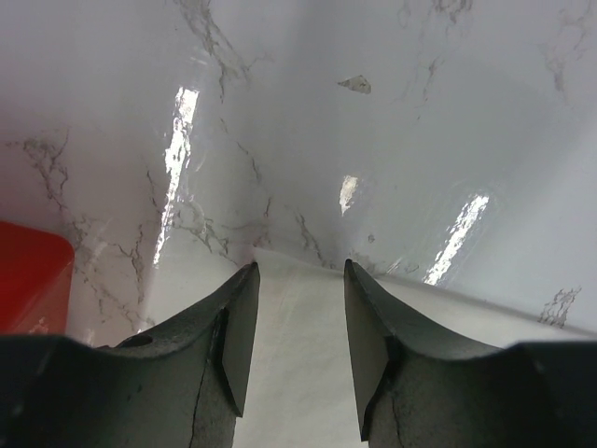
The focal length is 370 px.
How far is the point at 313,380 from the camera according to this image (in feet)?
0.621

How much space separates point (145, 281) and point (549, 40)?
0.180 meters

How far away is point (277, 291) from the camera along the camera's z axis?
16.3cm

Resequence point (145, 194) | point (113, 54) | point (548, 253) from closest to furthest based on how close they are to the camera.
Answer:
point (113, 54) → point (145, 194) → point (548, 253)

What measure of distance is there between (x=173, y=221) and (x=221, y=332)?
0.072 m

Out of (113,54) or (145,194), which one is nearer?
(113,54)

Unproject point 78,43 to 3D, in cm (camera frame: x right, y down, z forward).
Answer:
(-7.1, -5.7, 11.4)

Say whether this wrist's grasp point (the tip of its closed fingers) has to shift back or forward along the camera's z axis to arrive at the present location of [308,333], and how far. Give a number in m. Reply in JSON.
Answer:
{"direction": "forward", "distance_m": 0.026}

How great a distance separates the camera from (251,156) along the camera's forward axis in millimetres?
135

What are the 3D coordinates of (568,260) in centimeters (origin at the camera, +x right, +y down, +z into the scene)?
(12.6, 1.7, 17.2)

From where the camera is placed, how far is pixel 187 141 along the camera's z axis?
0.428 feet

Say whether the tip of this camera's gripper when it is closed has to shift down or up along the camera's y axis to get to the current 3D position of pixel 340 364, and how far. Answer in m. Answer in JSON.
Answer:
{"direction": "down", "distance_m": 0.052}

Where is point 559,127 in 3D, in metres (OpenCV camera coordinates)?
(0.101, -0.039, 0.142)

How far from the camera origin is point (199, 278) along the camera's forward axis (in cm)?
15.6

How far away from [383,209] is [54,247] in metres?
0.125

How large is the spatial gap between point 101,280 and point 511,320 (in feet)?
0.640

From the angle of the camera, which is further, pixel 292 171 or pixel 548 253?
pixel 548 253

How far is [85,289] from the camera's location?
15.3cm

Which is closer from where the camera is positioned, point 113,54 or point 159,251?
point 113,54

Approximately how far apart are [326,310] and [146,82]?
11.8 centimetres

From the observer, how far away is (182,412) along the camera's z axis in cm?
6.1

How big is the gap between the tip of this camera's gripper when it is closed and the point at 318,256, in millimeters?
12

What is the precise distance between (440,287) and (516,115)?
0.080 m

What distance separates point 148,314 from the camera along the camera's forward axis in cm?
16.1

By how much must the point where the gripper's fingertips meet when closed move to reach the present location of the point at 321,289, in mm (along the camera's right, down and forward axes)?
(10, 10, 15)

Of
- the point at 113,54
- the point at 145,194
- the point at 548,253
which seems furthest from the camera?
the point at 548,253

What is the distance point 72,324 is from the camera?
159 mm
